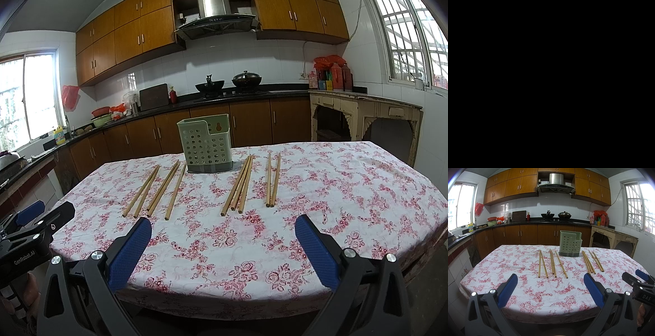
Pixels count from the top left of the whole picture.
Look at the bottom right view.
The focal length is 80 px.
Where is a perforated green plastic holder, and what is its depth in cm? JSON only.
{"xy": [569, 245], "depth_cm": 44.8}
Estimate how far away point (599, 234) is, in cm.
158.2
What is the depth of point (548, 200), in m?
1.799
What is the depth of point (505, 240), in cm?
162.0
